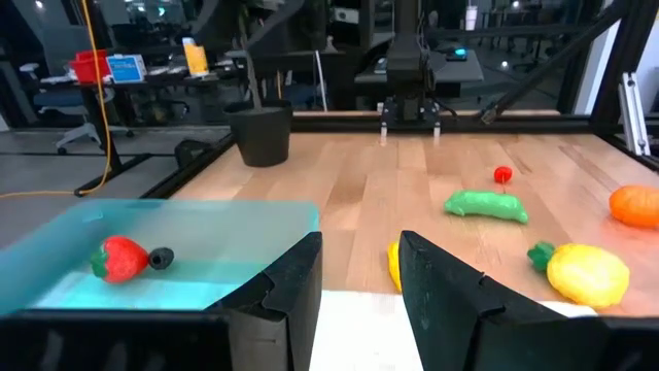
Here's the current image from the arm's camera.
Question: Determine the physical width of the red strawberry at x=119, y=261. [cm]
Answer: 4.0 centimeters

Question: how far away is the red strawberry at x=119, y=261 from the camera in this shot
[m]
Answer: 0.312 meters

